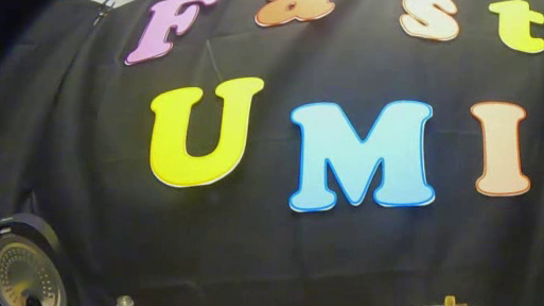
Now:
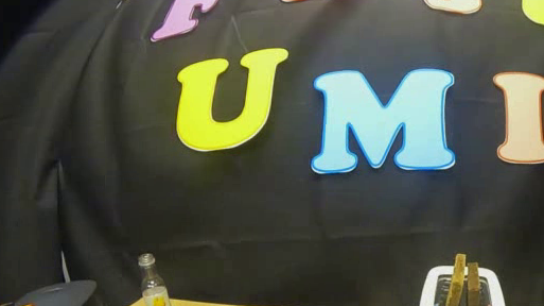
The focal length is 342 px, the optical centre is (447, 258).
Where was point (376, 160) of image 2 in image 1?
[356, 198]
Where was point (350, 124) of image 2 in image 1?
[328, 160]
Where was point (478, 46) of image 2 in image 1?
[456, 74]
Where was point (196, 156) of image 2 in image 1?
[171, 192]
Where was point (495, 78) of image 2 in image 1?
[473, 108]
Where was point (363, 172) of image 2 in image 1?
[342, 210]
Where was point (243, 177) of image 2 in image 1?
[220, 215]
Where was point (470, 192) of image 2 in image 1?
[450, 228]
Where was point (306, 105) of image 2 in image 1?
[284, 139]
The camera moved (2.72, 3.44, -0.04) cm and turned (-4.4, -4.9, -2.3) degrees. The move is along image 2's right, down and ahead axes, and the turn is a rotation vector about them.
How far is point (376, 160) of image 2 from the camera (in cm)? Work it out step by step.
In image 1: (356, 198)
Lens distortion: too large to triangulate
Estimated depth: about 82.0 cm
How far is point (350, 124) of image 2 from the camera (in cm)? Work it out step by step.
In image 1: (328, 160)
Lens distortion: too large to triangulate
Estimated depth: about 78.3 cm
